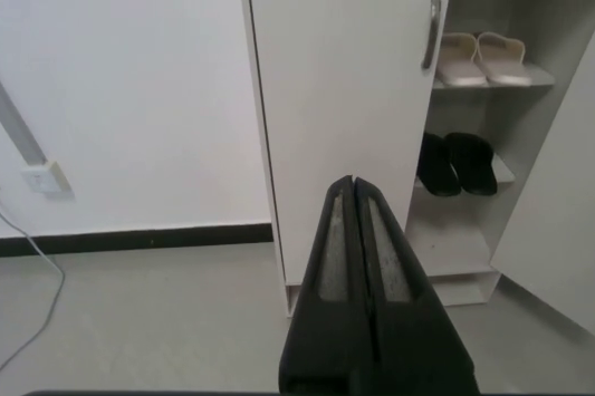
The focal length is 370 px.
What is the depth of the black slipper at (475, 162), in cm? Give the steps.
Actual size ~ 8.9 cm
Opposite edges: (454, 166), (490, 161)
Size in pixels = sqrt((490 - 454)**2 + (166 - 161)**2) = 36 px
Depth = focal length * actual size / size in pixels = 370 * 8.9 / 36 = 91.5 cm
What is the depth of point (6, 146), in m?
0.956
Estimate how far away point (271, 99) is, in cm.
59.1
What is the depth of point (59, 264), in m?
1.176
